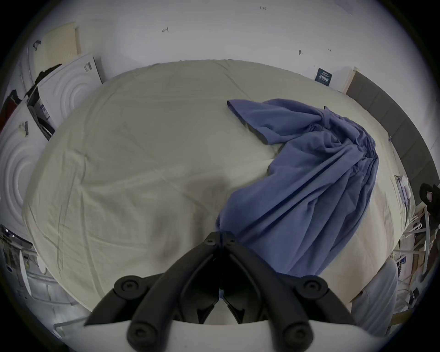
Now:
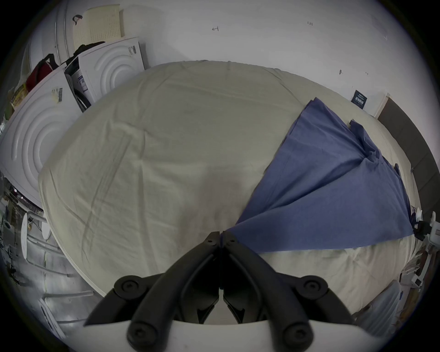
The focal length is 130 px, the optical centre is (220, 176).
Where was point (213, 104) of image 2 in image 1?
[140, 115]
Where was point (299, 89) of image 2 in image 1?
[247, 76]
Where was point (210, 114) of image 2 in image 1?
[135, 127]
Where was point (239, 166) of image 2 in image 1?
[148, 178]
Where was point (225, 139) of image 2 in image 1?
[141, 152]
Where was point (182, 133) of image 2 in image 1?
[109, 154]
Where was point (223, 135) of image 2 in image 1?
[140, 148]
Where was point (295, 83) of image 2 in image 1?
[245, 71]
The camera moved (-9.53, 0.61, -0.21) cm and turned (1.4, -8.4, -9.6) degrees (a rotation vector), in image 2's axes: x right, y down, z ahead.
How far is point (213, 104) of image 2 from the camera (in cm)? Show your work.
Same point in image 1: (140, 115)
Lens distortion: too large to triangulate
Estimated depth: about 25.1 cm
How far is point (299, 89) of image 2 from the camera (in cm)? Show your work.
Same point in image 1: (247, 76)
Lens distortion: too large to triangulate
Estimated depth: about 37.4 cm
